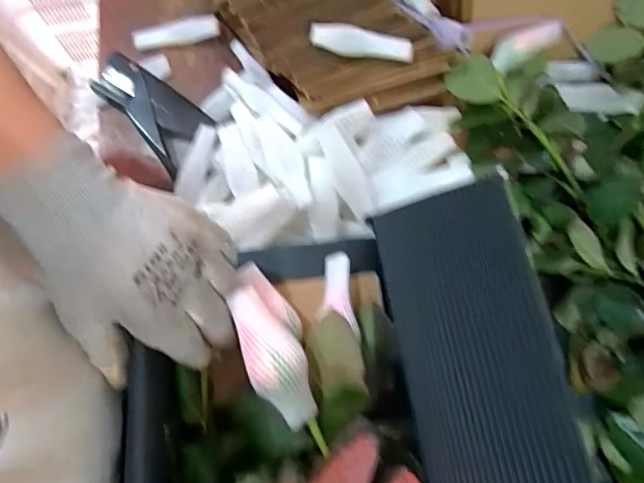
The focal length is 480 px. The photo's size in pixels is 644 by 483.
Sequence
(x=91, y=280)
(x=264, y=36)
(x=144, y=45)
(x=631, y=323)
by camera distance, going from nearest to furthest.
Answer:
(x=91, y=280)
(x=631, y=323)
(x=264, y=36)
(x=144, y=45)

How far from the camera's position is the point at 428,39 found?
45.1 centimetres

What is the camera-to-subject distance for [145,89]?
1.533 feet

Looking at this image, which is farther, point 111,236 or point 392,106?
point 392,106

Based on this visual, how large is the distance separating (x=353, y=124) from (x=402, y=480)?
280 mm

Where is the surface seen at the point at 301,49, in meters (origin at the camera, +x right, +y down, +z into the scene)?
(-0.019, -0.179, 0.433)

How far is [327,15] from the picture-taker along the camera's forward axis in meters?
0.445

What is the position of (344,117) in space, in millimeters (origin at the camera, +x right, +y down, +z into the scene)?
(19, -110, 415)

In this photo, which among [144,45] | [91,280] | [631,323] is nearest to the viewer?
[91,280]

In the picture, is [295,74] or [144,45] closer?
[295,74]

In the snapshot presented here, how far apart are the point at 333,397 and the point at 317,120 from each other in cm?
24.2

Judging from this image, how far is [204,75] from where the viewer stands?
544 millimetres

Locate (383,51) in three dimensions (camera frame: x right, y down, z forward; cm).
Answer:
(5.6, -17.6, 43.6)

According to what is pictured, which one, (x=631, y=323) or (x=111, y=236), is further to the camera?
(x=631, y=323)

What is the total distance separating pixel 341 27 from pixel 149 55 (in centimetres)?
22.2

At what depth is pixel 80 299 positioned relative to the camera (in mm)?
244

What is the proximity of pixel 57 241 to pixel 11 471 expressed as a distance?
10.5 cm

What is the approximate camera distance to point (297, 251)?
0.368m

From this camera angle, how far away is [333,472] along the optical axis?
0.229 meters

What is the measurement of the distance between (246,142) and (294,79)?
7.6cm

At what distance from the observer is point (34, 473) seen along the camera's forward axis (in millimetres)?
223

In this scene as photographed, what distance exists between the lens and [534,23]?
17.88 inches

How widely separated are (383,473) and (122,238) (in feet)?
0.567
